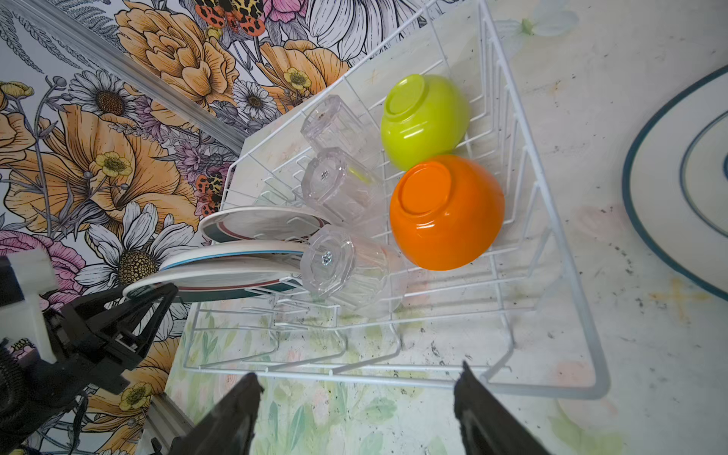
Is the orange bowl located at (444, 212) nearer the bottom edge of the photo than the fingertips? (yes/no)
No
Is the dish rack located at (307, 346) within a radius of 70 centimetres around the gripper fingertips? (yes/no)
Yes
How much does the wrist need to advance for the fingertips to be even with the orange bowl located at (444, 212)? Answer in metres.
0.146 metres
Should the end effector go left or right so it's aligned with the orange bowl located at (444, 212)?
Right
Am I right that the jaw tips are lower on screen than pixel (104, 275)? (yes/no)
Yes
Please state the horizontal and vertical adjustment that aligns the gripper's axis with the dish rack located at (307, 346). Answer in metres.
Left: 0.069 metres and down: 0.213 metres
